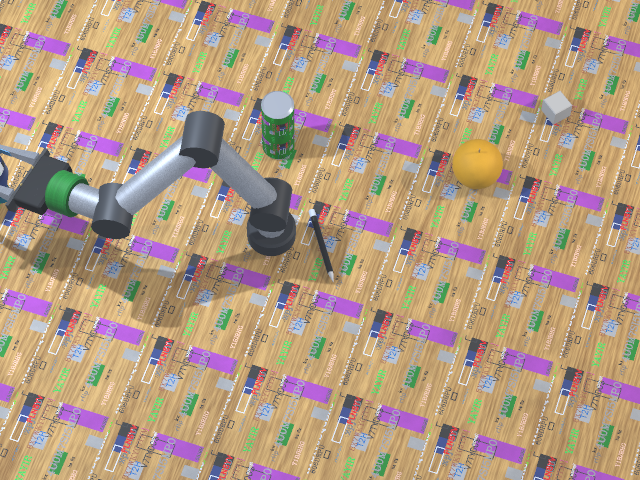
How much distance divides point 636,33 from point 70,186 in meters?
1.03

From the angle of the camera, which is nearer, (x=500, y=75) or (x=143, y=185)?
(x=143, y=185)

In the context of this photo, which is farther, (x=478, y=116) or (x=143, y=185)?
(x=478, y=116)

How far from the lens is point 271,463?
327.8 cm

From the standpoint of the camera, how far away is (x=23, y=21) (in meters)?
3.67

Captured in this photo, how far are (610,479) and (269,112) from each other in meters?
0.79

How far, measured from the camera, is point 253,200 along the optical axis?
3330mm

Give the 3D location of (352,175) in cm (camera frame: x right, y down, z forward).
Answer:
(5.3, -10.6, 352.5)

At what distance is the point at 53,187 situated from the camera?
3283mm

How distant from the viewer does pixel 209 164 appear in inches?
127.19

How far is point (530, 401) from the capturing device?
10.930 ft

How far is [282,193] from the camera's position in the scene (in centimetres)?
336.2

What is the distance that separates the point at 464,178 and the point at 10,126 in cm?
75.8

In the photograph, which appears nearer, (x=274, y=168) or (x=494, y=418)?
(x=494, y=418)

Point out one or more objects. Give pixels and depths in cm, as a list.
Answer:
- block [556,107]: 355.0 cm
- can [277,124]: 343.8 cm

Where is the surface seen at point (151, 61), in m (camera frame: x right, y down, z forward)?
(-0.285, -0.302, 3.629)

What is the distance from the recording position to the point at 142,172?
324.0 cm

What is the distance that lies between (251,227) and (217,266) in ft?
0.27
